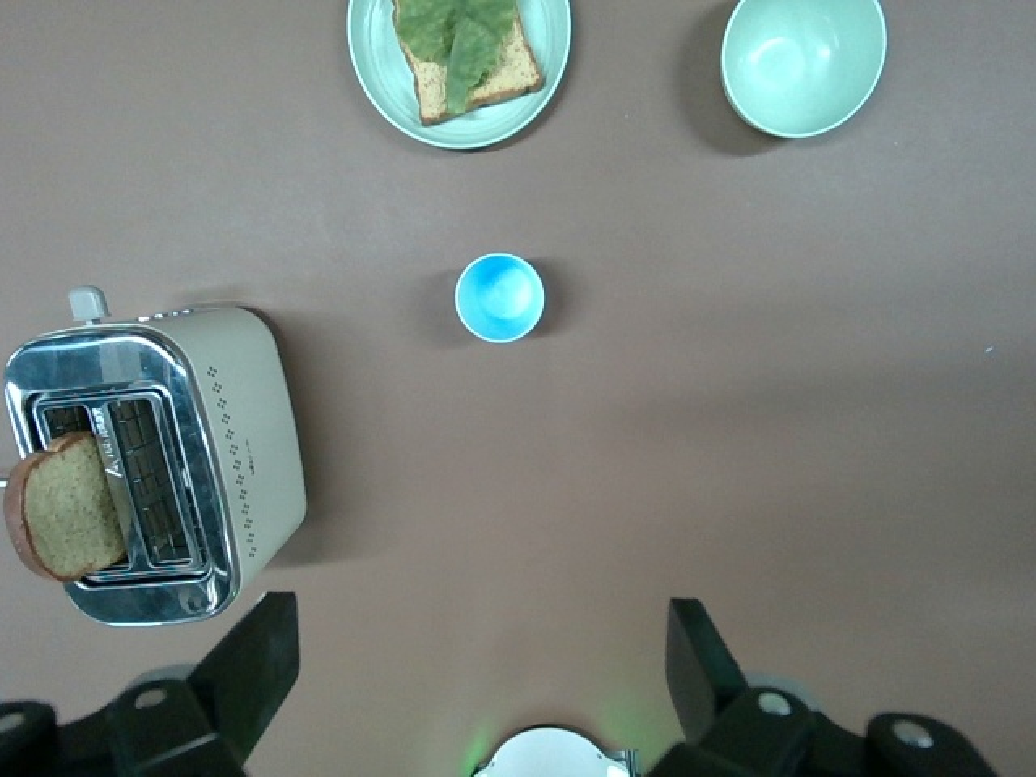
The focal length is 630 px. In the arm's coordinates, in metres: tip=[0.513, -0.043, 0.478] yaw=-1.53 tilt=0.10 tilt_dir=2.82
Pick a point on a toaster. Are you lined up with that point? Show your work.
Toaster: pixel (178, 392)
Spot straight below the gripper: (530, 368)
Error right in the picture ≈ -0.264 m
Error up in the picture ≈ 0.011 m (as if seen from straight overhead; perspective puts the point's pixel below the landing spot)
Picture right, in the arm's axes = (cos(yaw), sin(yaw)) = (cos(-1.53), sin(-1.53)) = (0.041, -0.999)
Picture up, in the arm's axes = (-sin(yaw), cos(yaw)) = (0.999, 0.041)
Move = error right × picture right + error up × picture up = -0.264 × (0.041, -0.999) + 0.011 × (0.999, 0.041) = (0.000, 0.264) m
Target = tip + move = (0.513, -0.043) + (0.000, 0.264) = (0.513, 0.221) m
Length of the move = √(0.000² + 0.264²) = 0.264 m
Lined up (within 0.02 m)? 0.264 ≥ 0.02, so no
